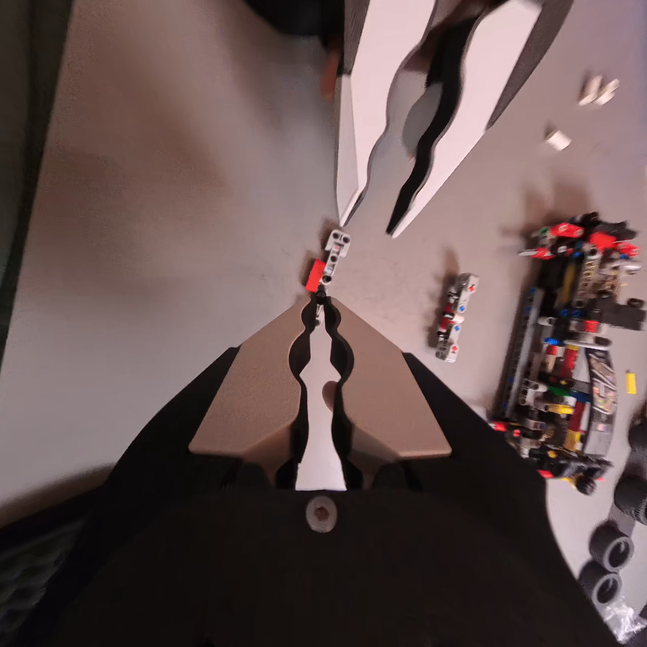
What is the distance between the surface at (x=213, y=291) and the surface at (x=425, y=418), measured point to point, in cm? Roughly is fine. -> 17 cm
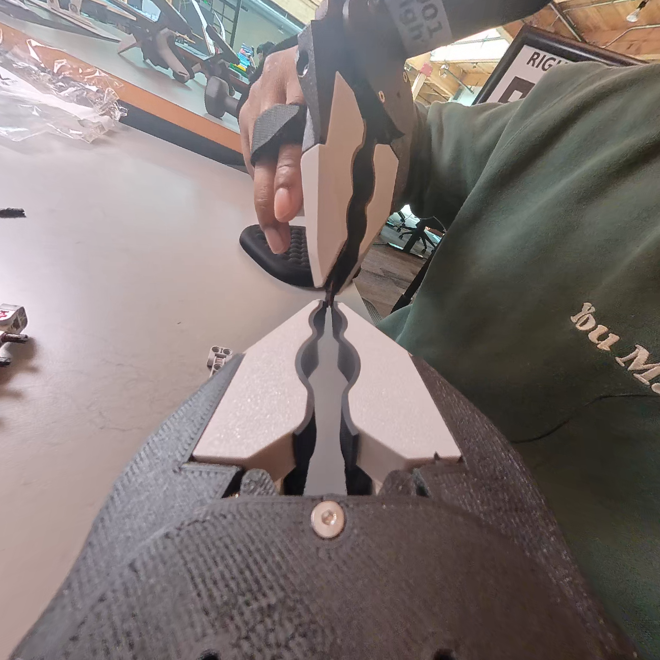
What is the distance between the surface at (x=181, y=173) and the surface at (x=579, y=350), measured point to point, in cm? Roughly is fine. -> 56 cm
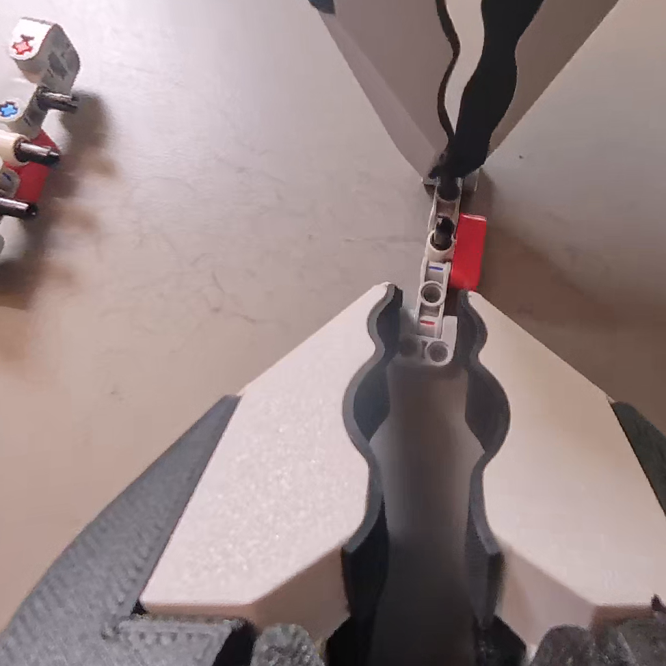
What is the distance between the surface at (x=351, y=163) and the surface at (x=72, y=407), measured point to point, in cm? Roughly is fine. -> 10 cm
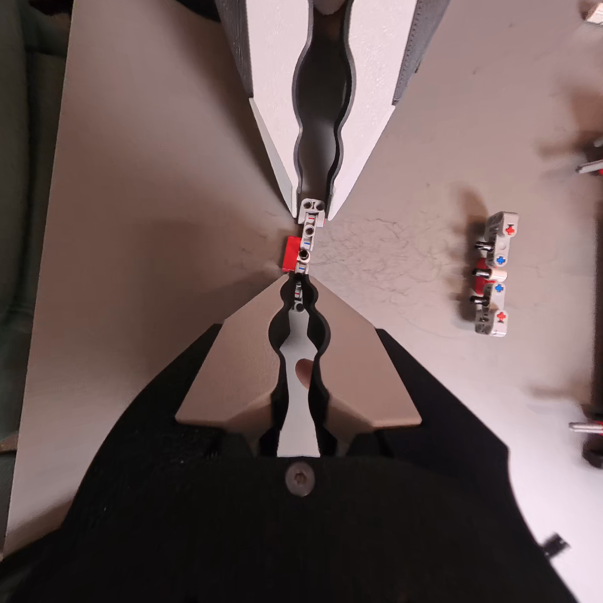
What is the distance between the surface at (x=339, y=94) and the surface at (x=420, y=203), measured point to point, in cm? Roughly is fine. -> 9 cm
